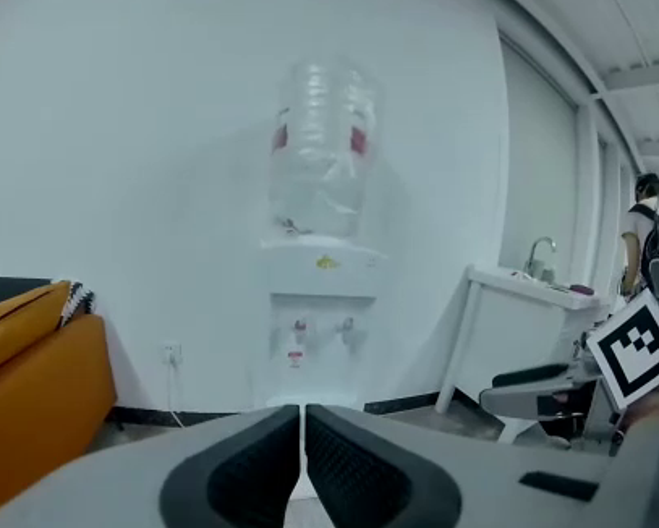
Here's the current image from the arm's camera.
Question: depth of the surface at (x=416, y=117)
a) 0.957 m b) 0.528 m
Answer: a)

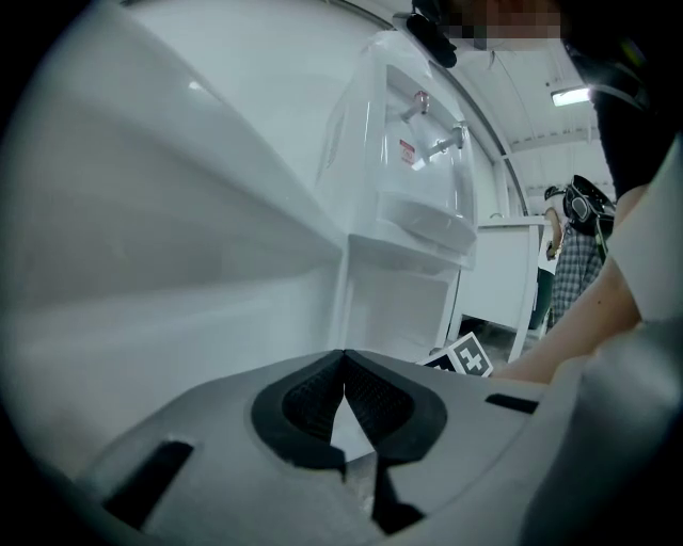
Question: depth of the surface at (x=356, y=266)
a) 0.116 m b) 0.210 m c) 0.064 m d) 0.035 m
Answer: b)

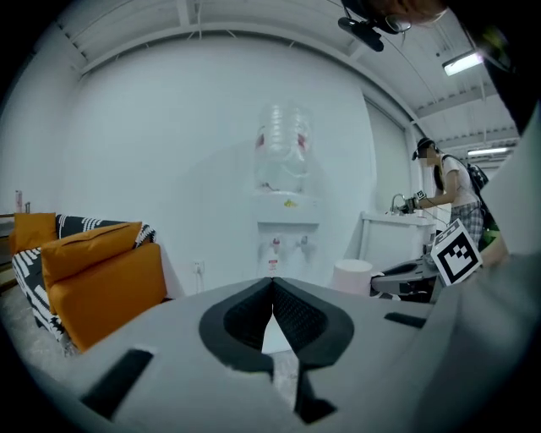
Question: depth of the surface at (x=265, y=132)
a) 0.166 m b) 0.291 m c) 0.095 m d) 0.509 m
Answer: d)

